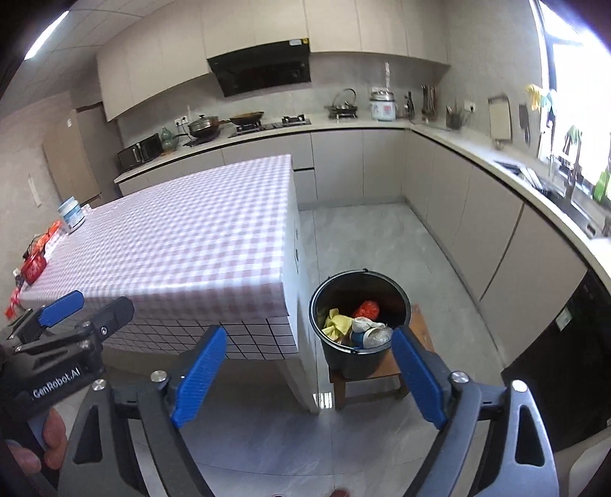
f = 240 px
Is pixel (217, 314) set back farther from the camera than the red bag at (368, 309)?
no
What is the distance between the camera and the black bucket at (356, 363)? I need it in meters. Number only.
0.524
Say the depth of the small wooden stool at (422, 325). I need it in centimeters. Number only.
72.8
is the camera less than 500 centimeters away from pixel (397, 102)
yes
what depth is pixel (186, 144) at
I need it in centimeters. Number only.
190.9
